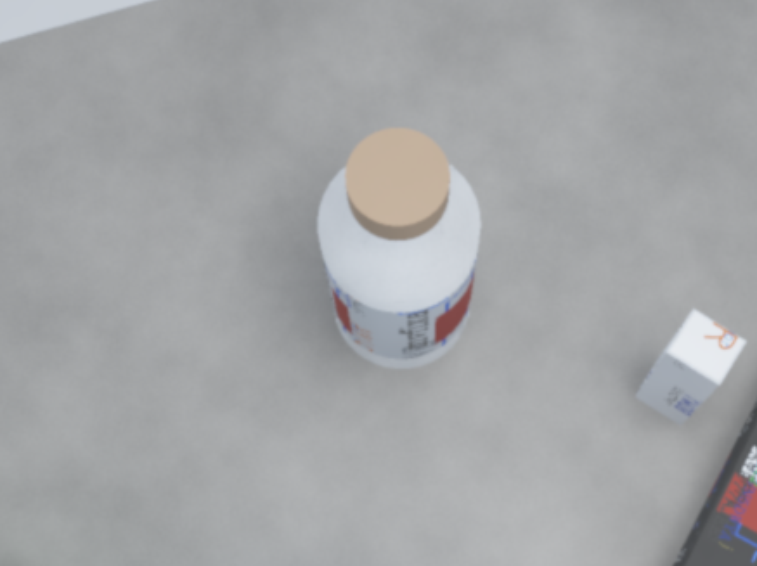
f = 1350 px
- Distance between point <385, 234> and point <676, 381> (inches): 4.9
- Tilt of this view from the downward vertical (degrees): 17
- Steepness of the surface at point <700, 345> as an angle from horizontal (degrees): 0
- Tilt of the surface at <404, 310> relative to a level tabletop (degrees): 90
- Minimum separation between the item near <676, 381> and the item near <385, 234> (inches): 2.6
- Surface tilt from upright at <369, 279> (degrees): 26
